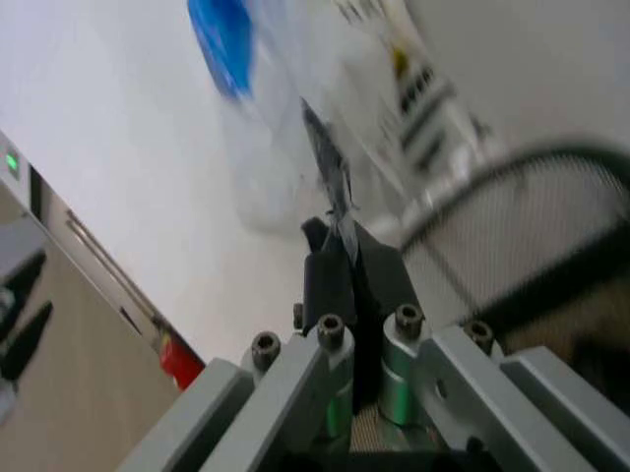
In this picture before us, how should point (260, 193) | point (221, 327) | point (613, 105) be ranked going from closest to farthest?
point (613, 105) → point (260, 193) → point (221, 327)

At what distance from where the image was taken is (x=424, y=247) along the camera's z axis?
48.0 centimetres

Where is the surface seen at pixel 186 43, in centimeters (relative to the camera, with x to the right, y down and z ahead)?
(-20.6, -24.1, 52.0)

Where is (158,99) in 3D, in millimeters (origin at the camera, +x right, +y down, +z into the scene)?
(-285, -195, 590)

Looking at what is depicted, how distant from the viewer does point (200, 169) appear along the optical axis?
0.619 metres

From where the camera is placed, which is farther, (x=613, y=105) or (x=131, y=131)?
(x=131, y=131)

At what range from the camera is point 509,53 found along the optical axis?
13.91 inches

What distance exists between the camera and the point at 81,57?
62.6 centimetres

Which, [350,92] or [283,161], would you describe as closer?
[350,92]

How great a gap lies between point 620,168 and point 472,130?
0.515 feet

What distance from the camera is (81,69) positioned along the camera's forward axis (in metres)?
0.639

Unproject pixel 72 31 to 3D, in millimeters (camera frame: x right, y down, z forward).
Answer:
(-462, -300, 608)

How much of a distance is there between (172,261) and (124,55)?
13.82 inches

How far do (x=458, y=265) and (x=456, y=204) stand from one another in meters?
0.078

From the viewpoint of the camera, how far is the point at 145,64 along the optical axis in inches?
22.50

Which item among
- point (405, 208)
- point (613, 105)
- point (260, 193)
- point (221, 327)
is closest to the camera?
point (613, 105)

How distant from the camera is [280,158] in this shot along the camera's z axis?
53.3 centimetres

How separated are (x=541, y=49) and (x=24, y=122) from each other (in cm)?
107.5

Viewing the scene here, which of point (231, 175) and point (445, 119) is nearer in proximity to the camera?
point (445, 119)

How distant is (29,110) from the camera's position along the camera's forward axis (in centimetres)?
76.5

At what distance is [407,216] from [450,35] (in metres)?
0.182

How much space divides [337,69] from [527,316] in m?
0.375

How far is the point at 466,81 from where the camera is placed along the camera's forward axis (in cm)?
38.0
